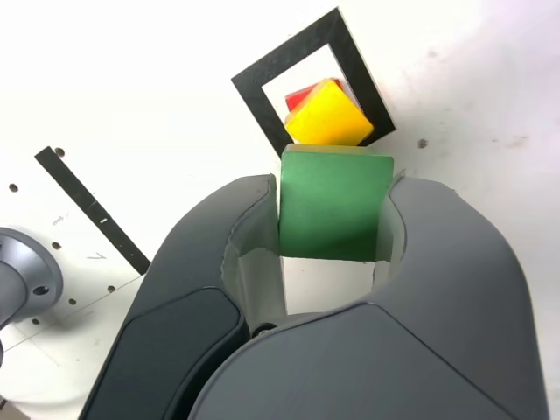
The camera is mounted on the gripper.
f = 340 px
* **depth of the spot at (24, 26):** 27 cm.
* **depth of the spot at (271, 100):** 28 cm.
* **depth of the spot at (504, 179):** 30 cm.
* **depth of the spot at (544, 101):** 27 cm.
* **depth of the spot at (412, 363):** 5 cm.
* **depth of the spot at (30, 312):** 35 cm.
